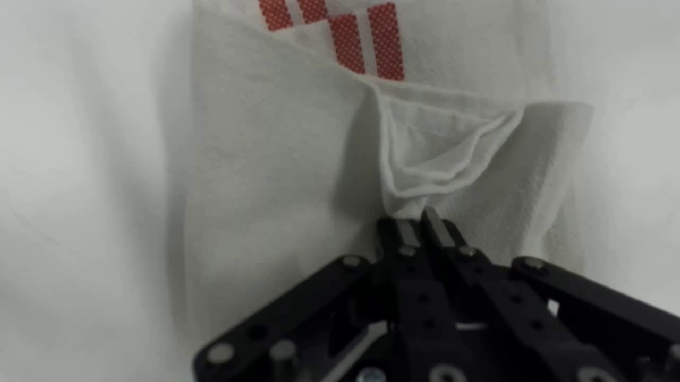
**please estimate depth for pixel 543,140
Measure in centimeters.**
16.5 centimeters

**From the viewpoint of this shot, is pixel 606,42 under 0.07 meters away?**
no

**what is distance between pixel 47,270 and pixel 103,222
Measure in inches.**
1.1 inches

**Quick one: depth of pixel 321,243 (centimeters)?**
16.7 centimeters

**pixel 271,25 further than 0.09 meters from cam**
yes

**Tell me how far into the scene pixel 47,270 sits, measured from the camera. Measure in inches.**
6.1 inches

